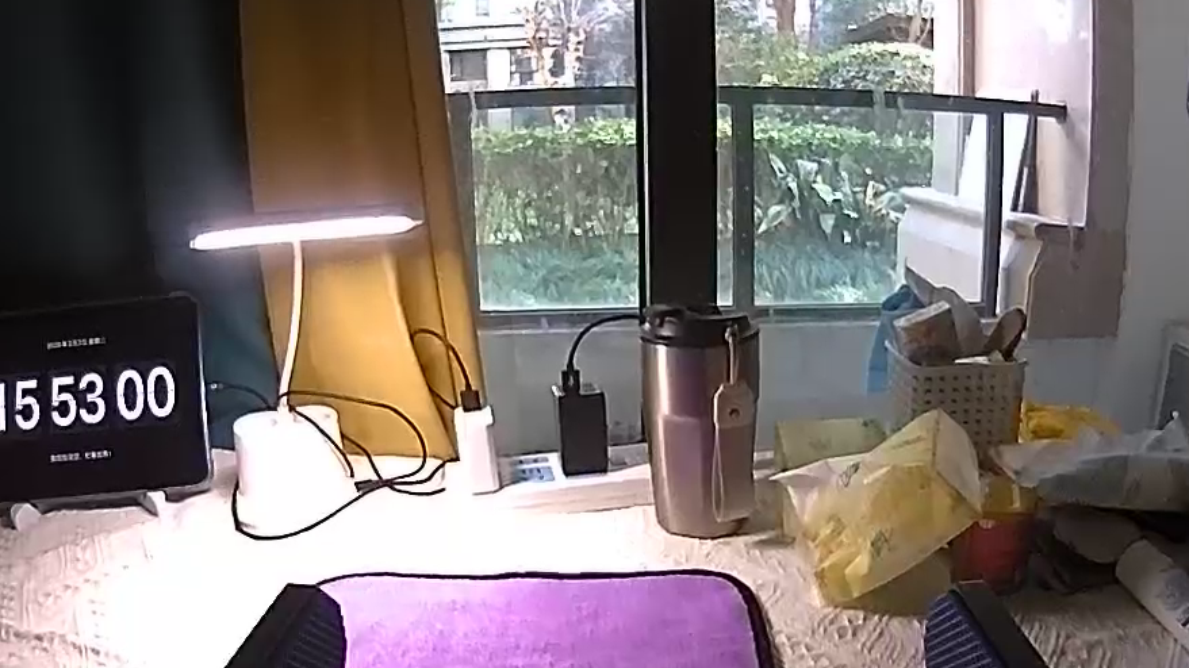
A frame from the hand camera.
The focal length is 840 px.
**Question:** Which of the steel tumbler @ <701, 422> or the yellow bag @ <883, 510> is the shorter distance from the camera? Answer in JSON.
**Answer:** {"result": "yellow bag"}

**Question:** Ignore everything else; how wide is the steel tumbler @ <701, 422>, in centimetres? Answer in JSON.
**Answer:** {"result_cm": 7.9}

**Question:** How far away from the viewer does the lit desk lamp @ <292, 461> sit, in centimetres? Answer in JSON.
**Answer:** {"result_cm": 64.2}

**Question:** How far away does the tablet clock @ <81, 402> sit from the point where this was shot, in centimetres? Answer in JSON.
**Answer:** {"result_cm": 62.6}

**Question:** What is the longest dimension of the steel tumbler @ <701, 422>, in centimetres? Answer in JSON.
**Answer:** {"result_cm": 17.0}

